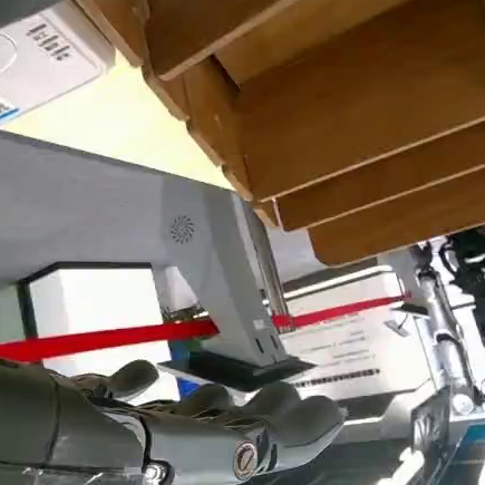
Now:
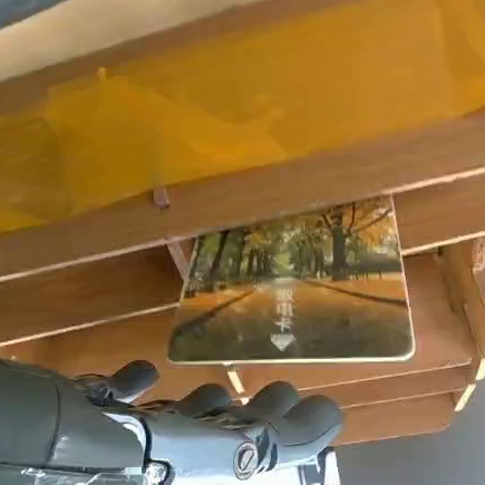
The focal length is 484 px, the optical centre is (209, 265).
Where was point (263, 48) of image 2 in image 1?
out of view
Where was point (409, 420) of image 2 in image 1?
out of view
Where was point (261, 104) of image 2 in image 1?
out of view
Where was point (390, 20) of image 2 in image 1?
out of view
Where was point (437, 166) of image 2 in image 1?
out of view
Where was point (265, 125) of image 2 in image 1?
out of view
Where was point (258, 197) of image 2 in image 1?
out of view
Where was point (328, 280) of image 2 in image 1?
out of view
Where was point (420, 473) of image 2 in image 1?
out of view
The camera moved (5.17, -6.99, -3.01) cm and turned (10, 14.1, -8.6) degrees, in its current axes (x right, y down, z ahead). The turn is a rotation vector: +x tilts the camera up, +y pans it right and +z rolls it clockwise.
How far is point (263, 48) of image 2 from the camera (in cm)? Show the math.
In image 1: out of view, so can't triangulate
Depth ≈ 14.4 cm
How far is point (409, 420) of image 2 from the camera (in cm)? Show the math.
In image 1: out of view, so can't triangulate
Depth ≈ 23.7 cm
